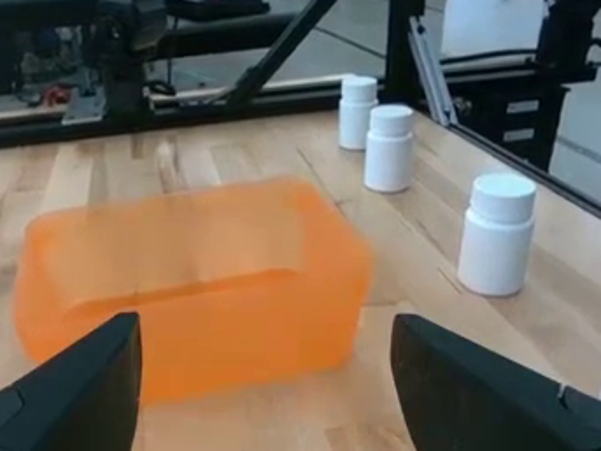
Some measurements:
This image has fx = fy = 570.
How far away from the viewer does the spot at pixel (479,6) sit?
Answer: 3.36 m
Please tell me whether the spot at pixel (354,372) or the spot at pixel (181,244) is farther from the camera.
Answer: the spot at pixel (181,244)
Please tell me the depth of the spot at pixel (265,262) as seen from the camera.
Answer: 0.41 m
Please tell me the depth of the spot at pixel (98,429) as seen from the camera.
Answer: 0.07 m
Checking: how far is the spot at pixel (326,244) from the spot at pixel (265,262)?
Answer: 0.07 m
